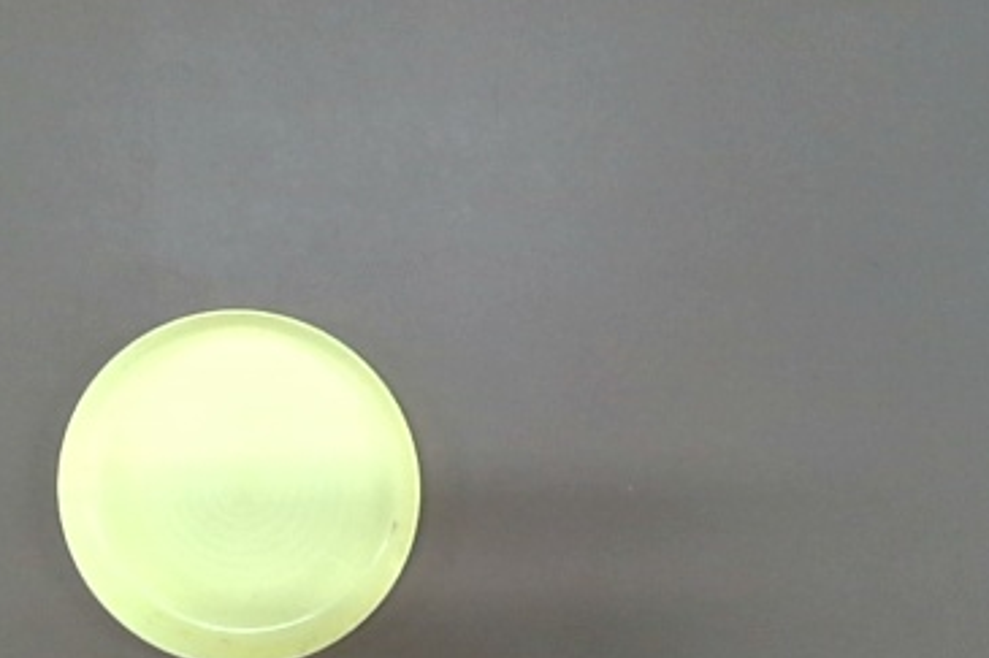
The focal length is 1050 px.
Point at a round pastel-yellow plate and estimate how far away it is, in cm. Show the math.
Position in the image: (242, 488)
Edge pixels: (58, 488), (421, 488)
Size in pixels = 421 - 58 = 363 px
Actual size ~ 18.8 cm
Depth = focal length * actual size / size in pixels = 1050 * 18.8 / 363 = 54.4 cm
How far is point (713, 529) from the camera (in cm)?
55.1
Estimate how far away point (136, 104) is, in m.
0.535
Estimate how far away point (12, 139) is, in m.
0.538
